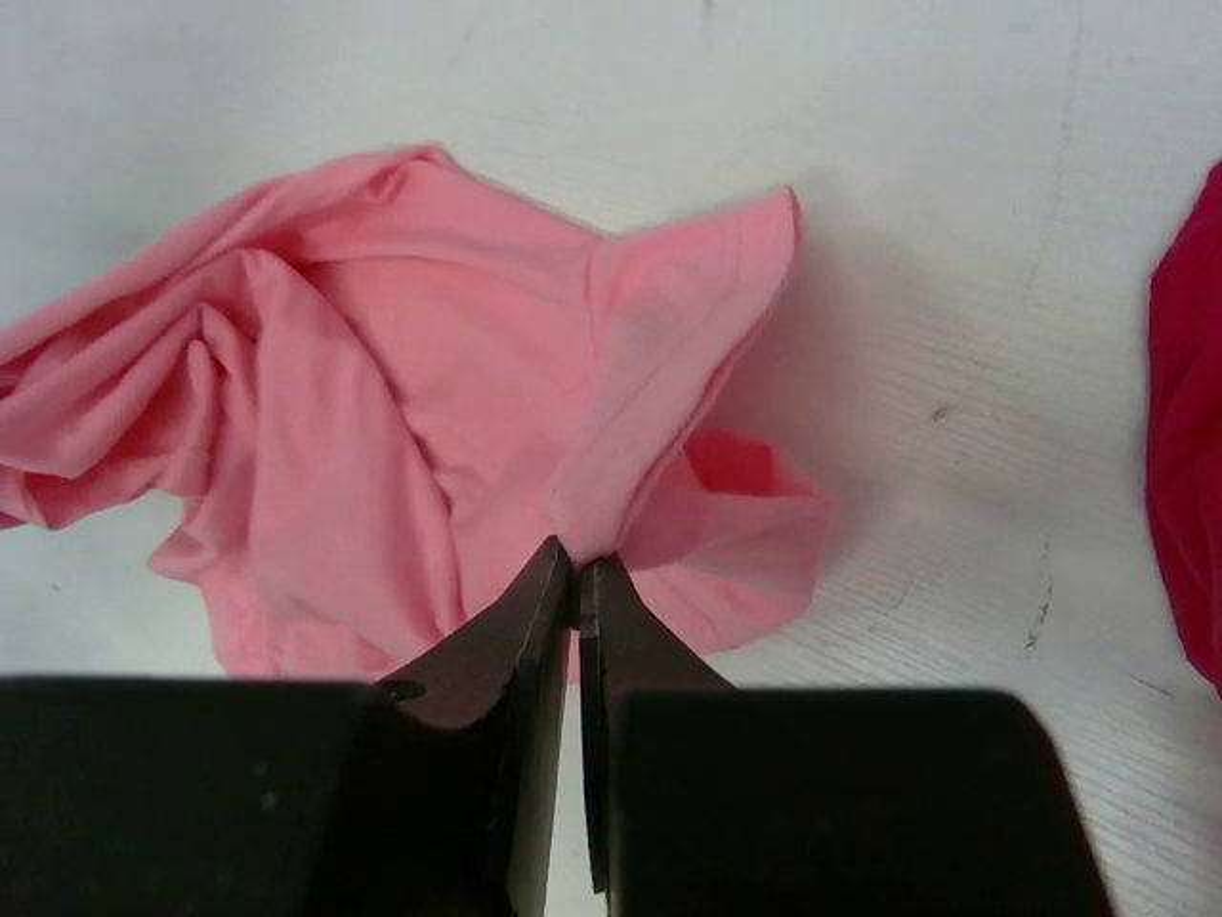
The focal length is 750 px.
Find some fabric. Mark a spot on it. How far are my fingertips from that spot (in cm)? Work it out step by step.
Where the fingertips would meet: pixel (579, 553), depth: about 14.9 cm
Fabric: pixel (1186, 287), depth: about 19.0 cm
Ahead = object depth - fingertip depth = 19.0 - 14.9 = 4.1 cm
Right of the fingertips: about 15.4 cm
Down from the fingertips: about -6.3 cm
Straight-line distance = sqrt(ahead^2 + right^2 + down^2) = sqrt(4.1^2 + 15.4^2 + (-6.3)^2) = 17.1 cm
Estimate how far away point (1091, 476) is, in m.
0.210
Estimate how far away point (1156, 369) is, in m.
0.197
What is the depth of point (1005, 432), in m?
0.221
